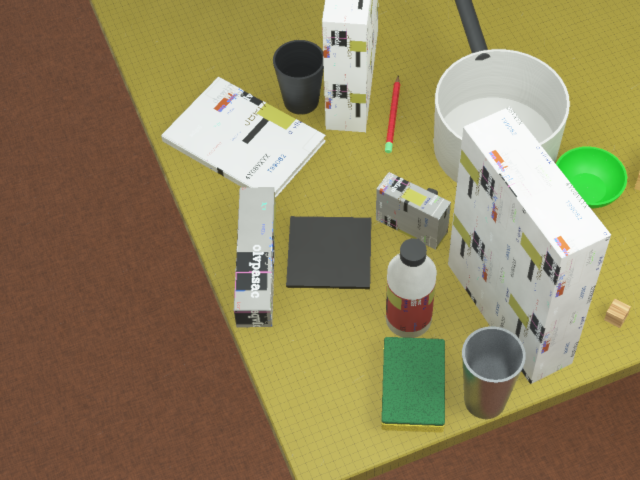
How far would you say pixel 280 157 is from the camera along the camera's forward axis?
1668 millimetres

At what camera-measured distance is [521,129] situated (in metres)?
1.349

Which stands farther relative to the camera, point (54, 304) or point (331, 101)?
point (54, 304)

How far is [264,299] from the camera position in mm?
1514

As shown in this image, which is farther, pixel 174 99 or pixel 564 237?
pixel 174 99

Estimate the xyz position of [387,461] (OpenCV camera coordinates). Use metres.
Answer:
(0.077, 0.253, 1.441)

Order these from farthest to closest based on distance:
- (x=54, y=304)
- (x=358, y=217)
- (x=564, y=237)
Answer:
(x=54, y=304) > (x=358, y=217) > (x=564, y=237)

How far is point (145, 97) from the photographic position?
5.733 ft

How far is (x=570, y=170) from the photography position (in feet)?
5.410

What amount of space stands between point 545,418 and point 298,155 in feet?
2.759

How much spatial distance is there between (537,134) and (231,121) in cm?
41.1

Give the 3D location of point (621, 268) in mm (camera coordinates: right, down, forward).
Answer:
(376, 36, 1575)

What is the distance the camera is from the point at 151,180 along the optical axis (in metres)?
2.562

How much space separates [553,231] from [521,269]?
0.102 metres

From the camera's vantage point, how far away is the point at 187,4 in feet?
6.047

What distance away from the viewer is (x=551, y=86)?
5.411 ft

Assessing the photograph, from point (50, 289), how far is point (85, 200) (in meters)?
0.214
